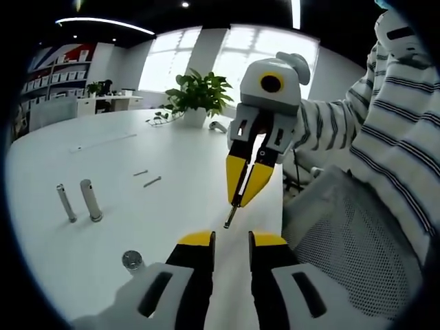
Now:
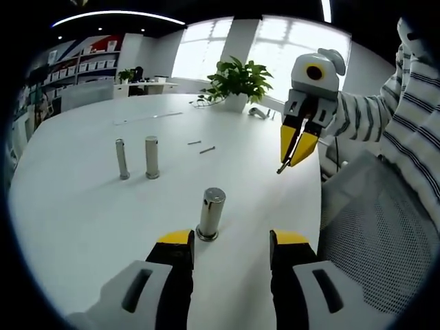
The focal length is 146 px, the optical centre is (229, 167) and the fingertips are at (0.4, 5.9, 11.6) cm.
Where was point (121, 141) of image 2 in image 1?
[61, 188]
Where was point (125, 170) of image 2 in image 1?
[71, 213]
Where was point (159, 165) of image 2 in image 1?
[101, 206]
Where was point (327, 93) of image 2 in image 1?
[286, 108]
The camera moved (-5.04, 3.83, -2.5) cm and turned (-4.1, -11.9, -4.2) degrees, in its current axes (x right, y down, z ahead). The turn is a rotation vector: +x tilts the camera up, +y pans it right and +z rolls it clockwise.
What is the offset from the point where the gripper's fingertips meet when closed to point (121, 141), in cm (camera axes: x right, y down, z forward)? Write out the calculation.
In image 1: (61, 188)
Lens distortion: too large to triangulate
Depth by eye ~ 15.9 cm
Right of the camera ~ -15.0 cm
Down from the camera ~ -3.6 cm
From the fingertips = (right, down, depth) - fingertips = (-15.0, -3.6, 15.9) - (0.4, 5.9, 11.6) = (-15.4, -9.5, 4.3) cm
Between the fingers? no
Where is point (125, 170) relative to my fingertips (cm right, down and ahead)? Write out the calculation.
In image 1: (71, 213)
Lens distortion: too large to triangulate
Depth by eye ~ 18.4 cm
Right of the camera ~ -16.1 cm
Down from the camera ~ 0.3 cm
From the fingertips = (right, down, depth) - fingertips = (-16.1, 0.3, 18.4) - (0.4, 5.9, 11.6) = (-16.5, -5.6, 6.8) cm
Between the fingers? no
